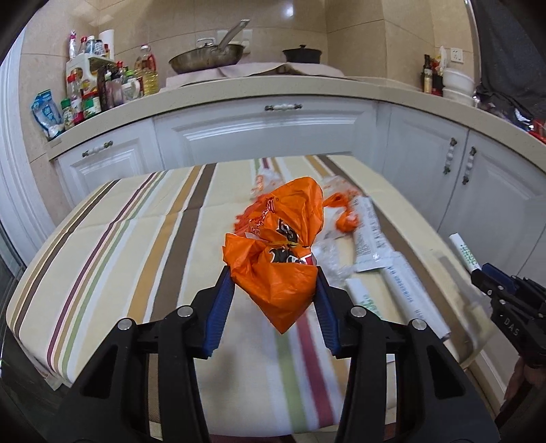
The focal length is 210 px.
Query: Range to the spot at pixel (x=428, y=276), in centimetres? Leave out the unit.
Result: 19.3
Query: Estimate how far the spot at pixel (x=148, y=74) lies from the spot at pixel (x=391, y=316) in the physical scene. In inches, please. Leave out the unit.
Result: 40.6
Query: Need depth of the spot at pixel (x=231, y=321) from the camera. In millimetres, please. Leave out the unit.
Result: 175
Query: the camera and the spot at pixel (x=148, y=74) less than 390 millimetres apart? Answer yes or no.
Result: no
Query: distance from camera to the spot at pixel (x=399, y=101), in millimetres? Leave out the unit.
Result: 556
